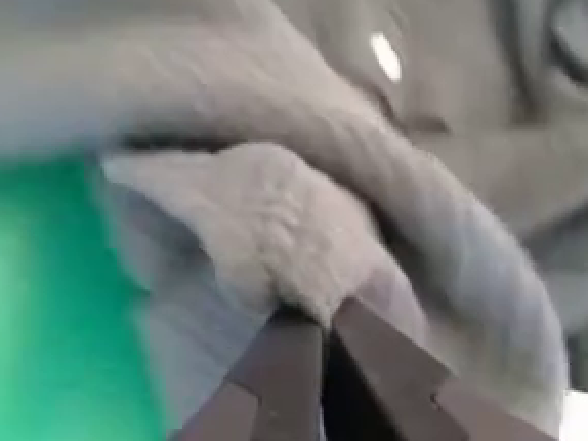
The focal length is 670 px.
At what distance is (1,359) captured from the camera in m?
0.180

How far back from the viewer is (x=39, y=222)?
19.3 cm

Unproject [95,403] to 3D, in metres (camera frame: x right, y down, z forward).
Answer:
(-0.058, 0.053, 0.190)

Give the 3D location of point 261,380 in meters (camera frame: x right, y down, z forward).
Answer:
(-0.004, 0.018, 0.074)

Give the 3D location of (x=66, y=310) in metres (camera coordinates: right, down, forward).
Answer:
(-0.067, 0.027, 0.191)

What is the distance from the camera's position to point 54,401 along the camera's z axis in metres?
0.185

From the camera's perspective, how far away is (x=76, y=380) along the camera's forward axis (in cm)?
18.9

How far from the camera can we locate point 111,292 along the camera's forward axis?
19.8 centimetres

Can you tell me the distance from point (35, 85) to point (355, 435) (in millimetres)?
125

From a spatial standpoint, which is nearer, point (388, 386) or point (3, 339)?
point (388, 386)

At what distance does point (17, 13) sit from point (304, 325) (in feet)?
0.422

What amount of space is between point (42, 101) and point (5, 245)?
0.161 feet

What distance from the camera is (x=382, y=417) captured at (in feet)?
0.228

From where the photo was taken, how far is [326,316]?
0.095m

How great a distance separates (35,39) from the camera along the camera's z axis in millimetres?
170

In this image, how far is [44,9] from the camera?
0.557 ft

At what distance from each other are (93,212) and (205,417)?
147mm

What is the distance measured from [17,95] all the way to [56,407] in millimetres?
88
